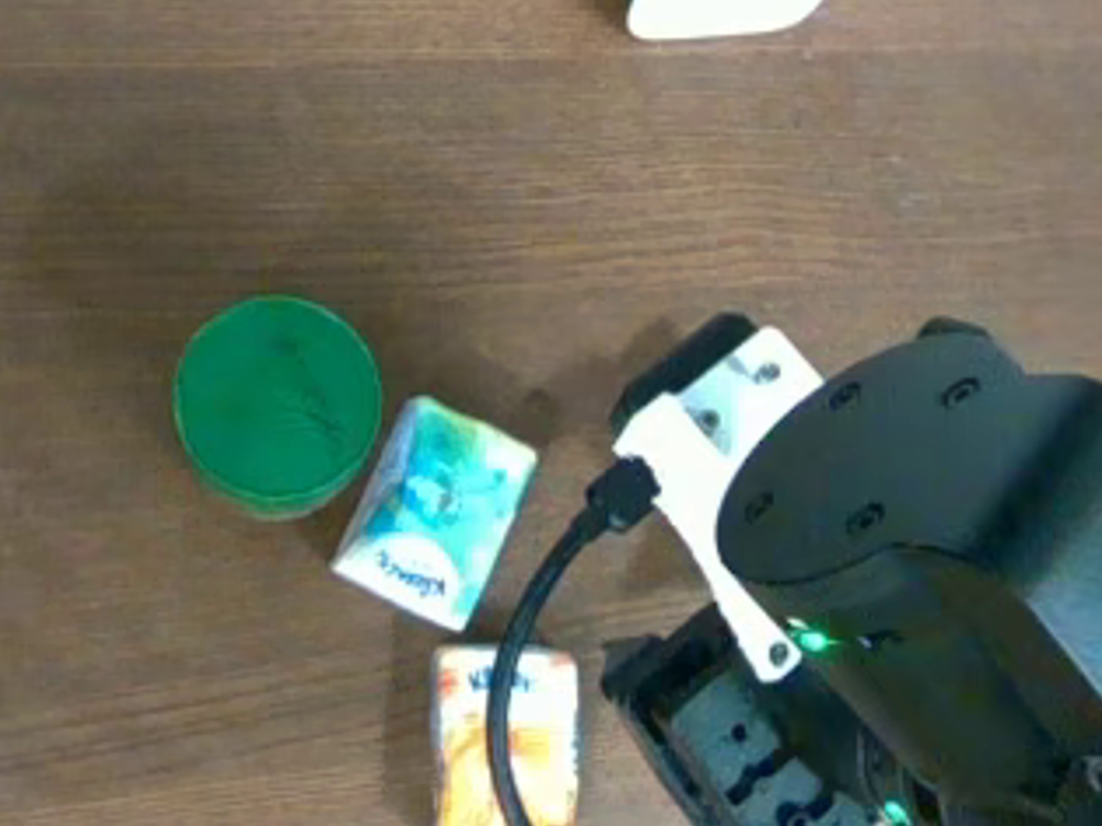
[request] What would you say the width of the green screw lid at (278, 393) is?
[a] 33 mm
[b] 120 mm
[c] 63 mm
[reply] c
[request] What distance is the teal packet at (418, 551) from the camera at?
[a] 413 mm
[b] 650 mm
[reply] a
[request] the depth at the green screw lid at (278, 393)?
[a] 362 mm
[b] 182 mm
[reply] a
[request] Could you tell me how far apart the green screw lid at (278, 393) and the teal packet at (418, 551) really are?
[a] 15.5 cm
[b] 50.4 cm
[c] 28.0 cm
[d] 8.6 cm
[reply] d
